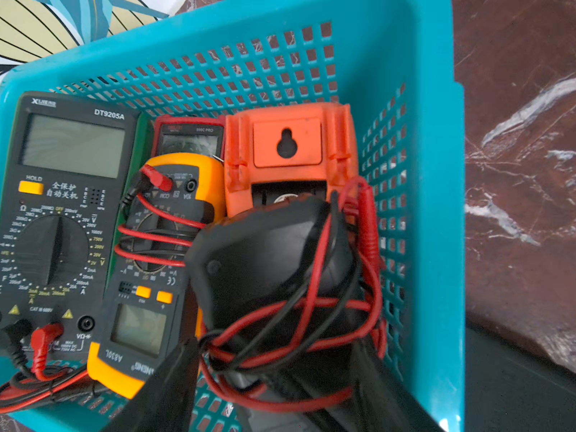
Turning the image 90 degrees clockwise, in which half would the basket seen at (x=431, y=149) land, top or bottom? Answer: Bottom
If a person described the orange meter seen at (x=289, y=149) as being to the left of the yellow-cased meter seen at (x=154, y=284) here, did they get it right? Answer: No
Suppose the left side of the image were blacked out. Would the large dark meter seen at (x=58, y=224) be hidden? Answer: Yes
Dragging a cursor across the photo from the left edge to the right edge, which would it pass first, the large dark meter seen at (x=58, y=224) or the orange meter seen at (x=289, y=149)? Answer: The large dark meter
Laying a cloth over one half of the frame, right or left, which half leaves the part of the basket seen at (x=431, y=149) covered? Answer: Right
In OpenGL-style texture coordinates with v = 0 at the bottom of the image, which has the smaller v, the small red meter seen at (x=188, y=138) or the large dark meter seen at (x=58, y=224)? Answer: The large dark meter
